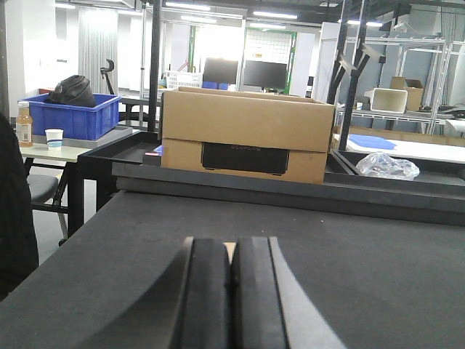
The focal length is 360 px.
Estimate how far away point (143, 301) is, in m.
0.083
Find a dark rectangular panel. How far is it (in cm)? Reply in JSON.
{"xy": [245, 159], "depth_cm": 101.9}
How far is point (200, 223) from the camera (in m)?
0.865
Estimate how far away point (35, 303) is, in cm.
54.8
